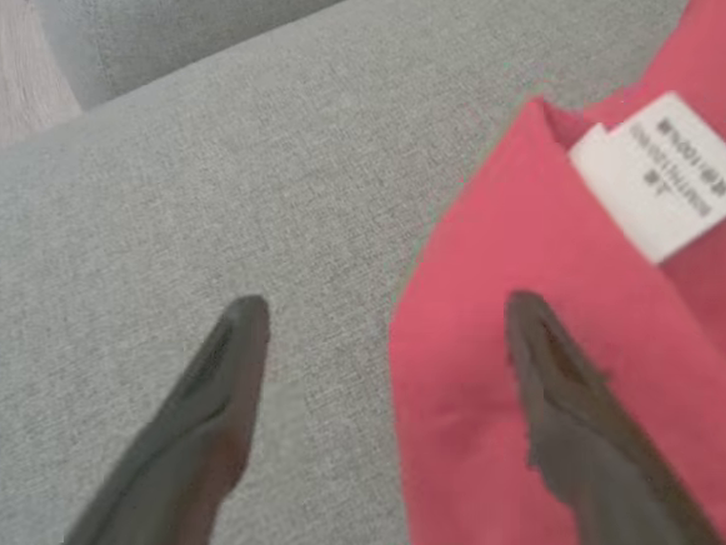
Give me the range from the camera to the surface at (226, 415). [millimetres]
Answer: 82
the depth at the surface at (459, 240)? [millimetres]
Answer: 124
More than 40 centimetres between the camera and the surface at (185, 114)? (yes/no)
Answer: No
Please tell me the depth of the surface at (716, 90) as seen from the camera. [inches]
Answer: 4.7
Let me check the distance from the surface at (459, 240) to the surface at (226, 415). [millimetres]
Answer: 62
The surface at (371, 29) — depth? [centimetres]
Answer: 25.7
